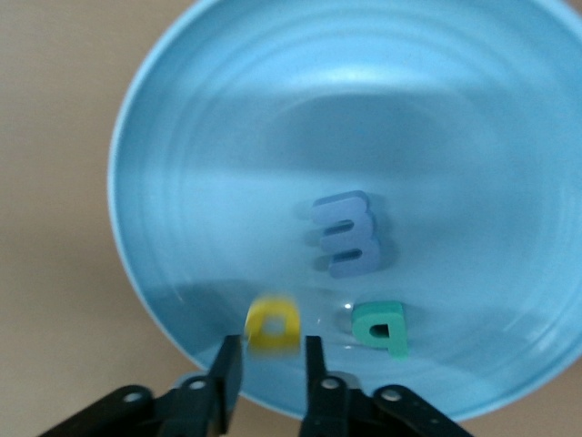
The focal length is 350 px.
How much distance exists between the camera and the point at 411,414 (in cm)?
9.9

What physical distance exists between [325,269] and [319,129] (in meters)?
0.063

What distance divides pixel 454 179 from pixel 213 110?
0.097m

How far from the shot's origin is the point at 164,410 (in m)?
0.110

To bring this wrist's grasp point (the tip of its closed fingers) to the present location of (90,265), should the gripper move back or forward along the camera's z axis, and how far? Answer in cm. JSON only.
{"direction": "forward", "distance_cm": 2.9}

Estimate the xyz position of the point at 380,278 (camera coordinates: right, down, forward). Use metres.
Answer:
(0.039, 0.025, 0.159)

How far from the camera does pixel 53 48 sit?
0.484ft

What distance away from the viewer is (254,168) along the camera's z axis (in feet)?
0.486

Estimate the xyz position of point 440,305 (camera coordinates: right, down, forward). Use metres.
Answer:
(0.066, 0.037, 0.158)

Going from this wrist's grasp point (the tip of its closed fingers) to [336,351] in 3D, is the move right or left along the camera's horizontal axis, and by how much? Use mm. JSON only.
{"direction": "right", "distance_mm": 32}

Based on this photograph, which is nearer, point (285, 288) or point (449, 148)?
point (449, 148)

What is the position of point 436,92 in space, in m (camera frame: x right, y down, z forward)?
(0.050, -0.046, 0.123)

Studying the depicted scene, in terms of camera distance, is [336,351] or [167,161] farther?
[336,351]

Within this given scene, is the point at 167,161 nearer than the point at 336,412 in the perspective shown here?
No

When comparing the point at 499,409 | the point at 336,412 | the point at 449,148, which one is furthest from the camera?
the point at 499,409

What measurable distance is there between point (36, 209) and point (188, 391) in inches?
5.43

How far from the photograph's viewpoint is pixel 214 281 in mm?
172

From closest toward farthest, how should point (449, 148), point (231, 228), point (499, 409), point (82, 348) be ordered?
point (449, 148) → point (231, 228) → point (499, 409) → point (82, 348)

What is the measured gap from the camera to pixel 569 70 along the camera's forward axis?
0.341ft

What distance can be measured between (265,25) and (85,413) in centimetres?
13.3

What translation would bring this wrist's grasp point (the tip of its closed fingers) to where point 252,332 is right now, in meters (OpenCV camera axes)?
(-0.007, -0.015, -0.013)

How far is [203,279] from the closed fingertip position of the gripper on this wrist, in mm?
49

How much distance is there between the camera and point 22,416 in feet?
0.877

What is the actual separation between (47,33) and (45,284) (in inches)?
5.41

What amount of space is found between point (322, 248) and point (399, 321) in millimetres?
49

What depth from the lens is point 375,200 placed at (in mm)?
145

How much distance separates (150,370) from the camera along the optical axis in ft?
0.724
